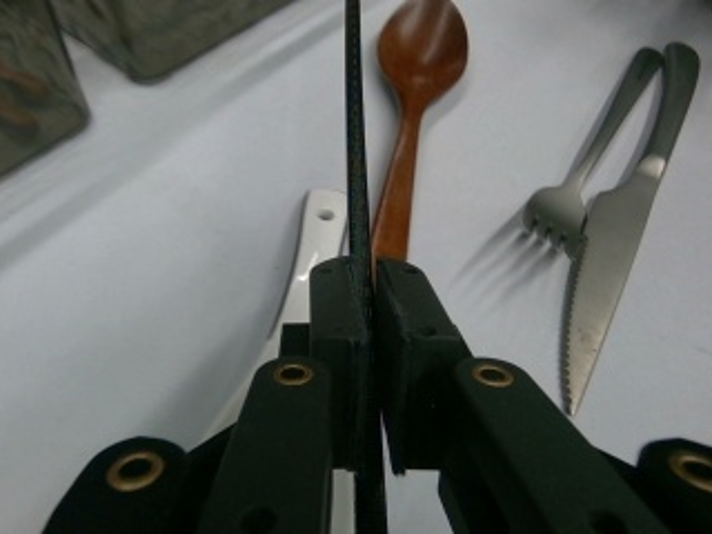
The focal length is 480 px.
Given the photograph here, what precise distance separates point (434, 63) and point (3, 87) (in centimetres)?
16.7

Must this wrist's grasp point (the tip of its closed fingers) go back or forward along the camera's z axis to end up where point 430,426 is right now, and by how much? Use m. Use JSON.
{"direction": "back", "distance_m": 0.036}

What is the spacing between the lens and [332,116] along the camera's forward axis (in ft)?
0.687

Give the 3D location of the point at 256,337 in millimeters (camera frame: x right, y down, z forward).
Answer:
(-32, 22, 153)

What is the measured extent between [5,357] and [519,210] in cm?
18.7

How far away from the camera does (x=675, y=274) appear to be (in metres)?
0.193

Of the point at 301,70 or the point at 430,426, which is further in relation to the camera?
the point at 301,70

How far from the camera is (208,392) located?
0.463 feet

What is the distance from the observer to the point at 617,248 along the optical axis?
19.1 centimetres

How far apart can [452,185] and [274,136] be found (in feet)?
0.248

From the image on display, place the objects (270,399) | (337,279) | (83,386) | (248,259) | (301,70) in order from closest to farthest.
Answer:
(270,399) < (337,279) < (83,386) < (248,259) < (301,70)

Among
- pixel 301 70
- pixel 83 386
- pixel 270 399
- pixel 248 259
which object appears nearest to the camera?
pixel 270 399

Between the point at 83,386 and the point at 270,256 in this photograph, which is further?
the point at 270,256

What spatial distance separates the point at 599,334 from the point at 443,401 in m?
0.117

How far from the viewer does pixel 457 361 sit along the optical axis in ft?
0.252

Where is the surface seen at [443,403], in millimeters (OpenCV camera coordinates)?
(14, 21, 77)

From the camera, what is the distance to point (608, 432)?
156mm

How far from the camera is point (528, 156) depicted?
0.215m

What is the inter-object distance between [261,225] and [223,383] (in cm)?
6.0

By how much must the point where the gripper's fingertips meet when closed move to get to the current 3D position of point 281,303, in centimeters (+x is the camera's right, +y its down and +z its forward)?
(-2.6, 0.5, 4.6)

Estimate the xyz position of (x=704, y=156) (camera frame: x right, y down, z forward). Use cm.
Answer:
(15.9, -5.1, 23.3)

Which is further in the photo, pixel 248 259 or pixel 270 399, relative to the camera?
pixel 248 259

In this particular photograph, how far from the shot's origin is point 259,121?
201 mm

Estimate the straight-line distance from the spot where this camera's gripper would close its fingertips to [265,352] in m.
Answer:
0.048

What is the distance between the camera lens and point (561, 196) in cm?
20.2

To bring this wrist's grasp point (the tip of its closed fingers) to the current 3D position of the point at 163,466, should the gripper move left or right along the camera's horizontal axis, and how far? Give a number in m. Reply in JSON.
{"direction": "left", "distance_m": 0.024}

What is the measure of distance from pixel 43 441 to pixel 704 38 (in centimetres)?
37.1
